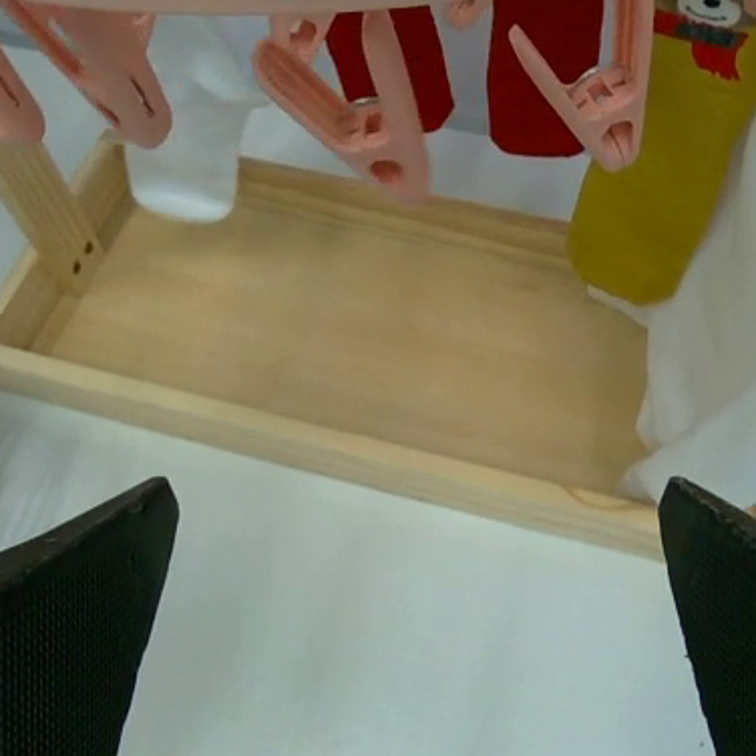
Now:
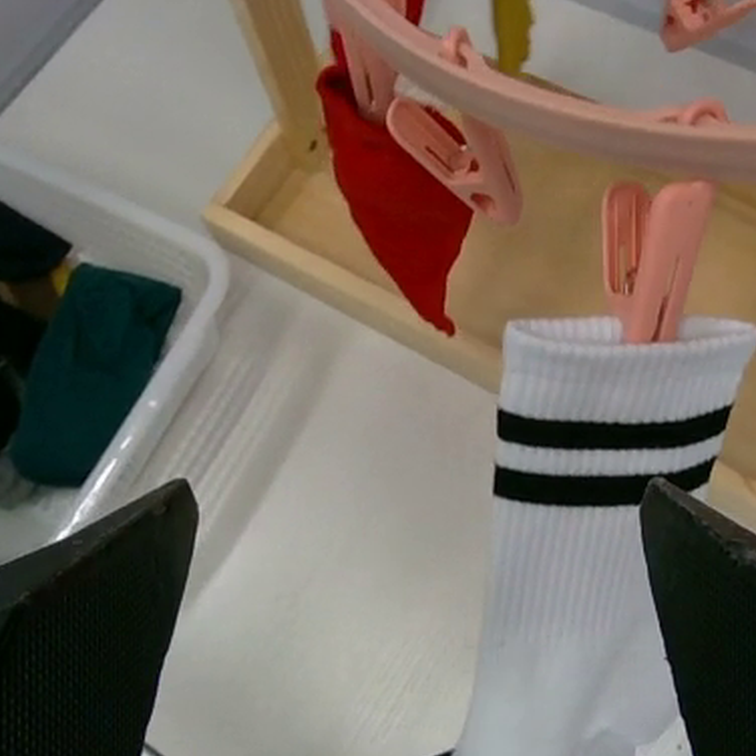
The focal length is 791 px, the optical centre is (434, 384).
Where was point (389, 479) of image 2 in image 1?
[215, 586]
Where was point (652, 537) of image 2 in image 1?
on the gripper
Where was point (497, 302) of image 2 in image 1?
[295, 383]
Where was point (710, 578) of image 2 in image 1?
on the gripper
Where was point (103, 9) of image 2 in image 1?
out of view
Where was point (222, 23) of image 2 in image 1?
out of view
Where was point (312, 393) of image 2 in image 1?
hidden
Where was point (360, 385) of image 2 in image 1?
hidden
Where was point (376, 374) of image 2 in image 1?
[183, 481]
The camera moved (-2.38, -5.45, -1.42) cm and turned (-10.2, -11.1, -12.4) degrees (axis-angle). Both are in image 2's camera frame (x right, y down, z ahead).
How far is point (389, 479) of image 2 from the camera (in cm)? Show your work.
Match in image 1: (215, 586)
Lens distortion: small
Without the rotation = (215, 586) rotated by (10.2, 11.1, 12.4) degrees = (355, 405)
Shift in y = 405 - 479 = -74 px
Pixels from centre = 405 - 384 = 21 px
Depth = (focal length * move down - pixels from centre * move ahead) / shift = (791 * (-5.45) - 21 * (-1.42)) / (-74) = (-4310.95 - (-29.82)) / (-74) = -4281.13 / (-74) = 57.9 cm
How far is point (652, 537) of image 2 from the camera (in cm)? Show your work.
Match in image 1: it moves with the camera, so can't triangulate
Depth ≈ 14.1 cm
